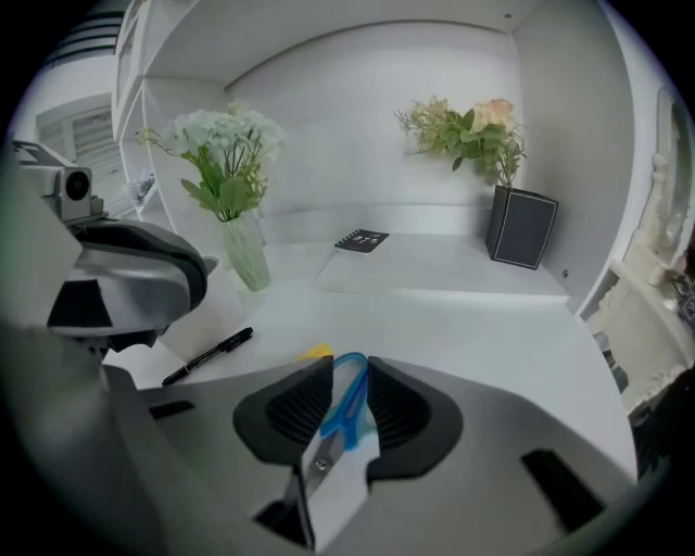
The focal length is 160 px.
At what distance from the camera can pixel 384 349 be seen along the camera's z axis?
6.13 inches

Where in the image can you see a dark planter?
[521, 227]

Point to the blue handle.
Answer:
(348, 405)

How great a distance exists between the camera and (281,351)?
16.7 cm

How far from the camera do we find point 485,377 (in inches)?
4.39

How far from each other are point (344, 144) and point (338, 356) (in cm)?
39.2

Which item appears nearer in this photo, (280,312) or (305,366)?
(305,366)

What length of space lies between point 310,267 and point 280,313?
12.0cm

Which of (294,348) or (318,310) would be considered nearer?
(294,348)

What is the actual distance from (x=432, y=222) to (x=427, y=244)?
0.07 meters

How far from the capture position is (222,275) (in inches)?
7.08

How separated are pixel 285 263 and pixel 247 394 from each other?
0.32 m

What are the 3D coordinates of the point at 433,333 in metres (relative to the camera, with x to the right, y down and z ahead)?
(0.090, 0.061, 0.160)

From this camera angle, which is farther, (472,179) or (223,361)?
(472,179)

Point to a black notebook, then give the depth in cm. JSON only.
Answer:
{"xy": [361, 240], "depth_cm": 33.1}

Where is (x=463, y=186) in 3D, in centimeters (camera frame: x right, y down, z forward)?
(23.7, -19.2, 27.9)

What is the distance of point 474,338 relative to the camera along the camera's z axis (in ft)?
0.48

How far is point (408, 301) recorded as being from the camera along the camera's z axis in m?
0.20

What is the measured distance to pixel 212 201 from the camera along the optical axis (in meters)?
0.17

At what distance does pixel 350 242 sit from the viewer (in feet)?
1.08
